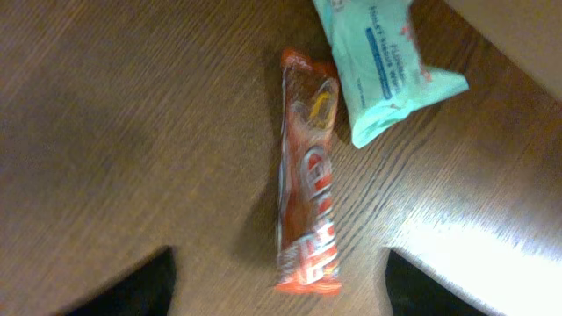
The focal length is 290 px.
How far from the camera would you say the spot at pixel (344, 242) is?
The depth is 23.8 centimeters.
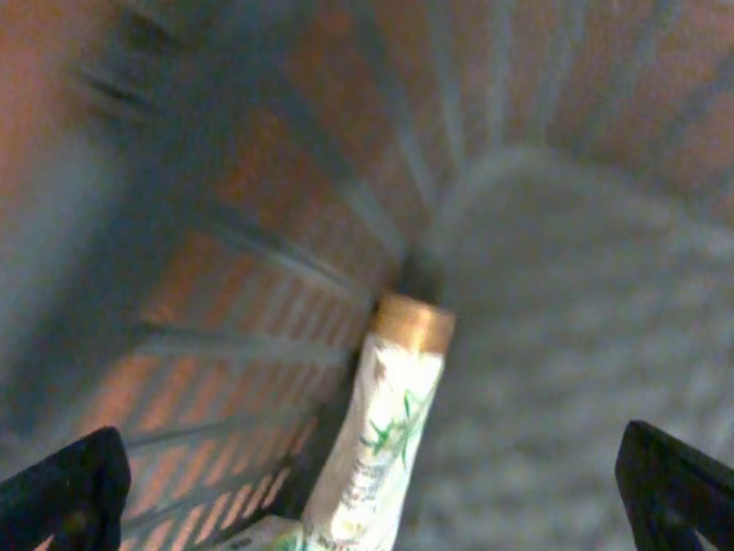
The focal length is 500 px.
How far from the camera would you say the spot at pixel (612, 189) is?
The depth is 32.3 centimeters.
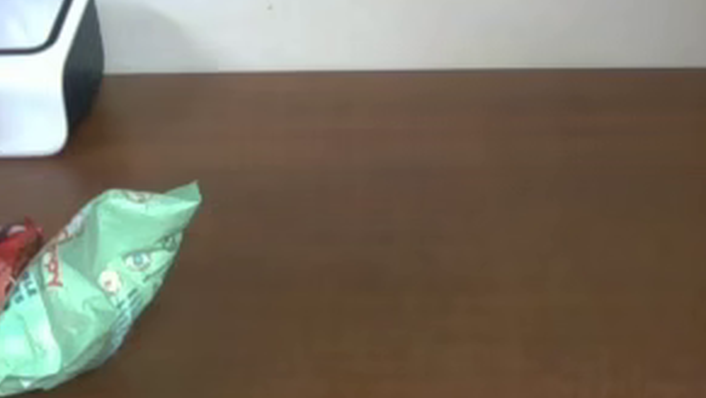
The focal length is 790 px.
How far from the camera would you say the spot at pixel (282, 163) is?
The depth is 50.7 centimeters.
